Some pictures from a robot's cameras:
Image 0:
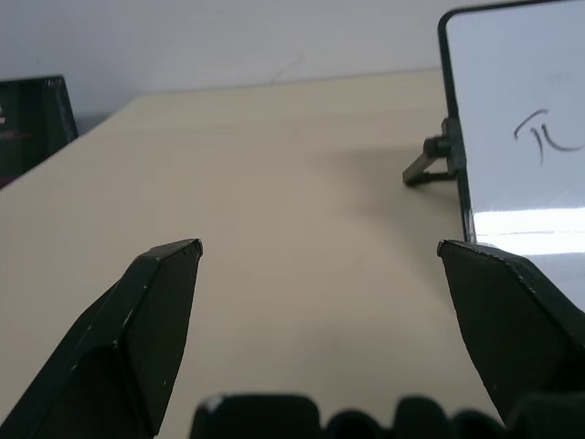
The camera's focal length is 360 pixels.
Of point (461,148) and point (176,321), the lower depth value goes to point (176,321).
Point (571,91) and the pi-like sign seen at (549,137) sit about 1.1 inches from each other.
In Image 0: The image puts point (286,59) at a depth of 25.5 inches.
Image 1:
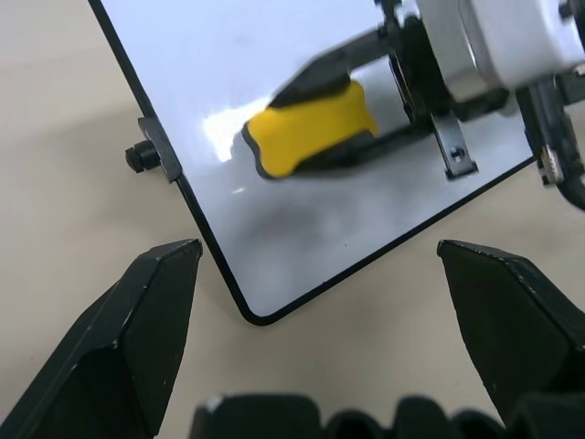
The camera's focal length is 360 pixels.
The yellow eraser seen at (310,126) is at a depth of 6.9 inches.
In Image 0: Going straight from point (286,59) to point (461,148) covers 20.1 inches.
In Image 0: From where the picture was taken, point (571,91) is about 7.8 inches away.
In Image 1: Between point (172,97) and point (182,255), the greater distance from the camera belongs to point (172,97).
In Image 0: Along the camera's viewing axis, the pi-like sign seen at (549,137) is 7.9 inches out.
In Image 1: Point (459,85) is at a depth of 4.6 inches.
